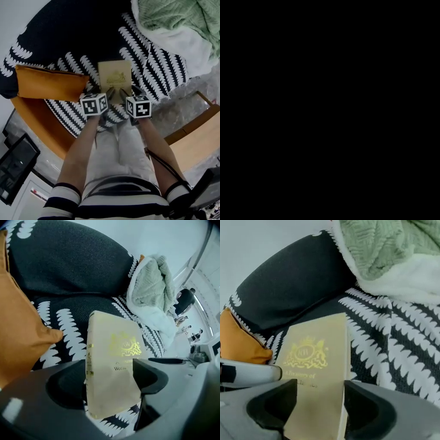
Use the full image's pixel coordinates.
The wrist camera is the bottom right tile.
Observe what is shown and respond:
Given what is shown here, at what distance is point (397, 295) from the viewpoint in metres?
0.224

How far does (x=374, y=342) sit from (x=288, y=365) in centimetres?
16.5

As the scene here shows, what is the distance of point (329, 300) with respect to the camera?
388 millimetres

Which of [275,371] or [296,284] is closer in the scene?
[275,371]

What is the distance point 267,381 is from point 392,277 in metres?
0.378

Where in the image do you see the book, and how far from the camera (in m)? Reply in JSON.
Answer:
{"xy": [312, 368], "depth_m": 0.111}

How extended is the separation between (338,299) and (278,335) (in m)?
0.320

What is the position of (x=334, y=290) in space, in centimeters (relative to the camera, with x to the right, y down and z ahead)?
(2.3, -18.8, 40.5)

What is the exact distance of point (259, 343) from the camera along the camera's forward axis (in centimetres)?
22.3

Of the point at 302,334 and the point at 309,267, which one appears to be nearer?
the point at 302,334

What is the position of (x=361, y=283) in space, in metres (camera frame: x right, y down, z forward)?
(0.118, -0.174, 0.303)

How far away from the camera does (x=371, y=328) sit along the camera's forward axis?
0.200m

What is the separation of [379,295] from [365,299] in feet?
0.159

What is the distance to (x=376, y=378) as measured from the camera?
12.4 centimetres

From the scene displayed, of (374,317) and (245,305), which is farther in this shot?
(245,305)

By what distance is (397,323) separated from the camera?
18.6cm

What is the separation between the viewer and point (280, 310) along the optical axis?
0.361 metres

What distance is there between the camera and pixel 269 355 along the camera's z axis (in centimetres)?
21.3
